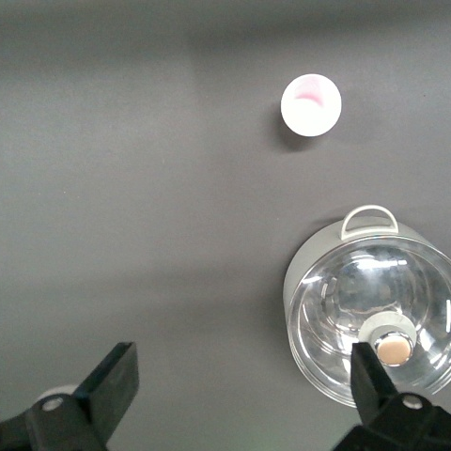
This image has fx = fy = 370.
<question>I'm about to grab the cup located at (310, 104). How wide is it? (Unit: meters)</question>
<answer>0.079 m.</answer>
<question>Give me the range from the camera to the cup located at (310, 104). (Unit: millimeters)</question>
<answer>538 mm.</answer>
